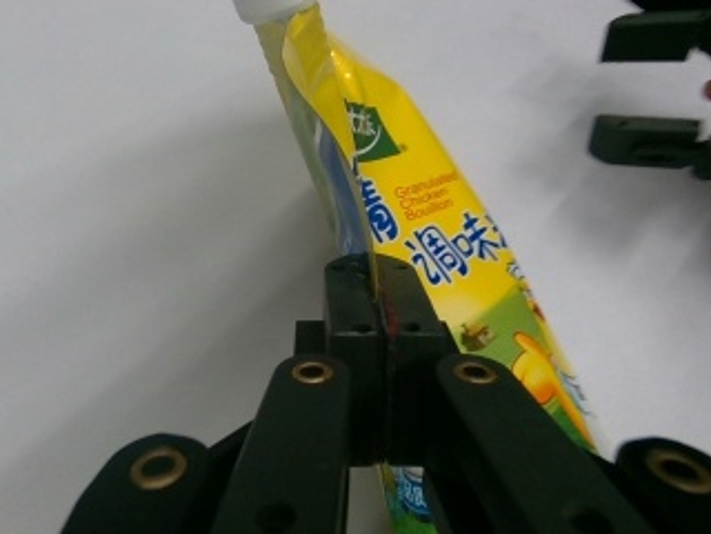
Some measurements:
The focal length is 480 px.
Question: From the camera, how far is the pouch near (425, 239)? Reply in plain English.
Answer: From where the picture was taken, the pouch near (425, 239) is about 15.6 centimetres away.

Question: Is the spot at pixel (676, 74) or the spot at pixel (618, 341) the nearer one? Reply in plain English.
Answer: In the comparison between the spot at pixel (676, 74) and the spot at pixel (618, 341), the closer to the camera is the spot at pixel (618, 341).

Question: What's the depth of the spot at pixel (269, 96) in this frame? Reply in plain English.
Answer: The distance from the camera to the spot at pixel (269, 96) is 22.3 centimetres.

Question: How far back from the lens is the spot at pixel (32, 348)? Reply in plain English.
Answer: In this image, the depth of the spot at pixel (32, 348) is roughly 14.8 centimetres.

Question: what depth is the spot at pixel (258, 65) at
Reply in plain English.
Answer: Relative to the camera, the spot at pixel (258, 65) sits at a depth of 22.8 centimetres.

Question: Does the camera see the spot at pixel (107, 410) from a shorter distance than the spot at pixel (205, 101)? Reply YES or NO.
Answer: YES

